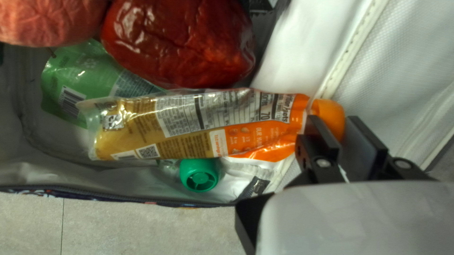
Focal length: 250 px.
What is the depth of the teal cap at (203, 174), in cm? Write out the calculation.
Real size: about 2.9 cm
Opposite edges: (179, 176), (218, 174)
Apparent size = sqrt((218 - 179)^2 + (176 - 174)^2) = 39 px
Distance from the camera = focal length * real size / apparent size = 250 * 2.9 / 39 = 18.6 cm
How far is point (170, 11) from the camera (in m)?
0.125
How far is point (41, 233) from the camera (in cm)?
28.1
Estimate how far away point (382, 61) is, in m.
0.174
